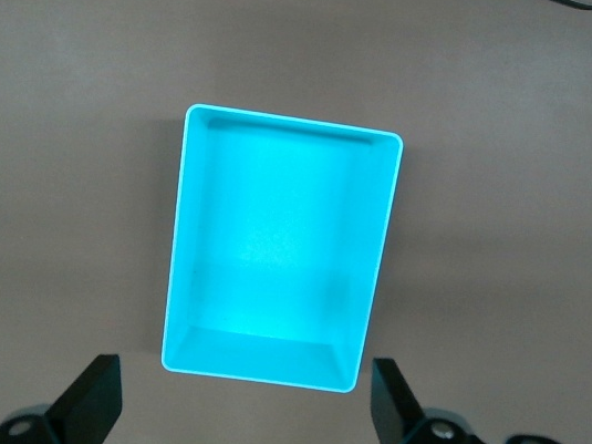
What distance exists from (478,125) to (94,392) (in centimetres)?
56.3

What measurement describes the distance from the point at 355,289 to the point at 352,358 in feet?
0.27

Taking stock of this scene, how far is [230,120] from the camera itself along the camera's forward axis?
539mm

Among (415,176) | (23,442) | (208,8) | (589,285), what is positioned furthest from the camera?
(589,285)

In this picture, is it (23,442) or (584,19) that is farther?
(584,19)

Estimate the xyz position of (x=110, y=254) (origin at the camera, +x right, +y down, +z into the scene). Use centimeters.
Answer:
(-25.6, 4.4, 58.0)

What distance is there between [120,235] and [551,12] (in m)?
0.63

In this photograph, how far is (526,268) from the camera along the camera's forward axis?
612mm

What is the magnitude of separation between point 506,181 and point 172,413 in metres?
0.58

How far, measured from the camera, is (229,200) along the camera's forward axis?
1.864 ft

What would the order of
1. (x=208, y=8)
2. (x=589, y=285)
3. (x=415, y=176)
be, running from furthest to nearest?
(x=589, y=285), (x=415, y=176), (x=208, y=8)

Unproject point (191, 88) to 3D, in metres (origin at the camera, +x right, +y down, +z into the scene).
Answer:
(-0.134, -0.172, 0.540)

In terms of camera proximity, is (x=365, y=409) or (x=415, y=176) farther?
(x=365, y=409)

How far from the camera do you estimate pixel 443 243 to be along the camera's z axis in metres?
0.60

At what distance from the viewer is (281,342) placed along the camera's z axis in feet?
1.97

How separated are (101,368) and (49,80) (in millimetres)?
522

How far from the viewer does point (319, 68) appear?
1.781ft

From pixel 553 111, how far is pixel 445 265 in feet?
0.81

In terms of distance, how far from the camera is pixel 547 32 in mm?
548

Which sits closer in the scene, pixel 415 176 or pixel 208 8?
pixel 208 8

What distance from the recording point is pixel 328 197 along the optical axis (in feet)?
1.88

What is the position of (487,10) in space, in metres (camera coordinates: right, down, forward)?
(0.241, -0.267, 0.539)

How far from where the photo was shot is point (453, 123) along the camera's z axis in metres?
0.57
